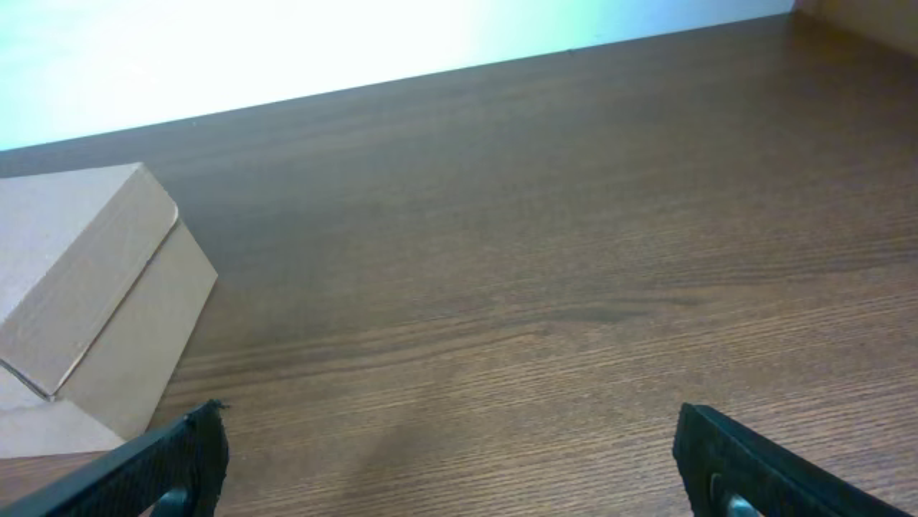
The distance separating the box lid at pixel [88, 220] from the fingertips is 9.5 inches.
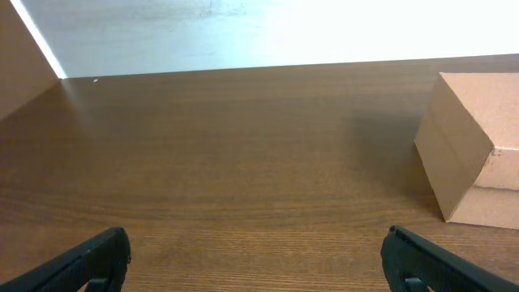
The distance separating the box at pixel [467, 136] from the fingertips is 9.3 inches.
